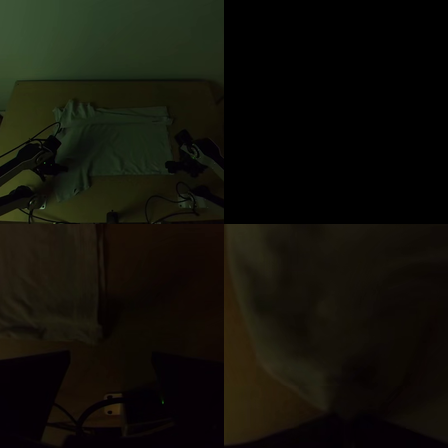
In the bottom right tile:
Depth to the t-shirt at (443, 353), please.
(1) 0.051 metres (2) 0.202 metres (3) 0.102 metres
3
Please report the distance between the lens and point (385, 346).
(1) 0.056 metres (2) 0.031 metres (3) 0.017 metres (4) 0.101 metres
4
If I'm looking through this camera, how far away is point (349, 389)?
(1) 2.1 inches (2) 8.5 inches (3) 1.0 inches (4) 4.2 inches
4
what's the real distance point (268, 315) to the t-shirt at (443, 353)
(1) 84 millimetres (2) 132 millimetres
1
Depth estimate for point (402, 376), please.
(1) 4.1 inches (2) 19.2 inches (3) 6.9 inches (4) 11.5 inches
1
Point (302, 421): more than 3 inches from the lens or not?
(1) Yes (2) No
1
